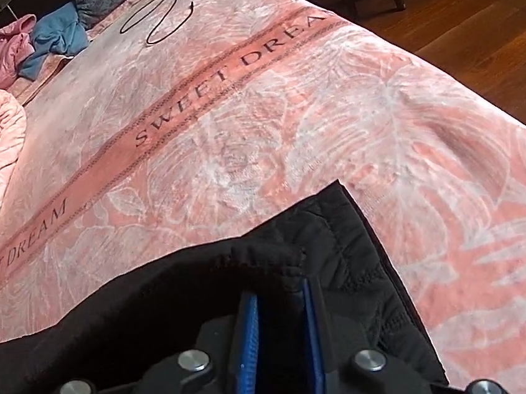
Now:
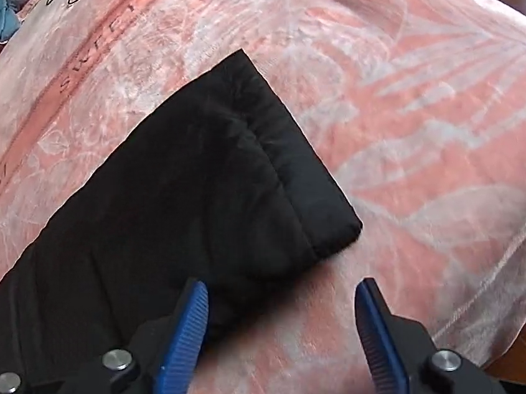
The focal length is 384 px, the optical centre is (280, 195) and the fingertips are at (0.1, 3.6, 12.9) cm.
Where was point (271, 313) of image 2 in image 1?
out of view
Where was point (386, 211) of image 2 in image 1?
[468, 373]
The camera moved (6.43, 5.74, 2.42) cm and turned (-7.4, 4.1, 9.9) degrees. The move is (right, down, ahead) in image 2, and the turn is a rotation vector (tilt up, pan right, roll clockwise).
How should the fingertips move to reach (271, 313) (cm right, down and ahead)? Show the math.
Same point in image 1: out of view, so can't triangulate
Estimated depth ≈ 21.1 cm
Right of the camera ≈ -0.5 cm
Down from the camera ≈ 6.7 cm
From the fingertips = (right, down, depth) - fingertips = (-0.5, 6.7, 21.1) - (0.1, 3.6, 12.9) = (-0.6, 3.1, 8.2) cm
Between the fingers? no
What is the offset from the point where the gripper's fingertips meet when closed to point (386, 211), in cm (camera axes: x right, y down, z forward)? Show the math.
Same point in image 1: (468, 373)
Lens distortion: too large to triangulate
Estimated depth ≈ 20.4 cm
Right of the camera ≈ 5.8 cm
Down from the camera ≈ 0.9 cm
From the fingertips = (right, down, depth) - fingertips = (5.8, 0.9, 20.4) - (0.1, 3.6, 12.9) = (5.7, -2.7, 7.5) cm
Between the fingers? no
